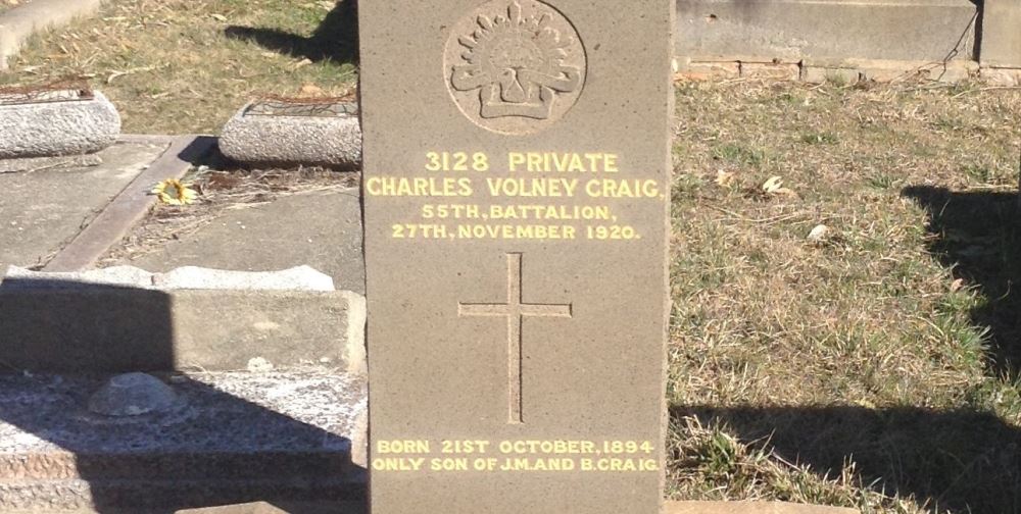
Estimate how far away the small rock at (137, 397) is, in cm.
435.9
